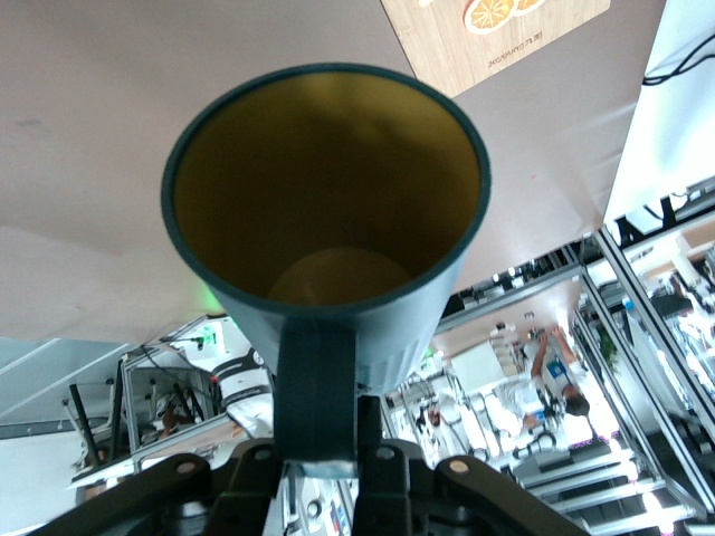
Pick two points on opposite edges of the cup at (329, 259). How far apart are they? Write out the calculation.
True size ~ 7.9 cm
Edge pixels: (162, 186), (442, 309)
Apparent size = sqrt((442 - 162)**2 + (309 - 186)**2) = 306 px
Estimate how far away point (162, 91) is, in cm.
44.7
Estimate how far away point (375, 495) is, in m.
0.093
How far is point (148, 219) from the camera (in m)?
0.631
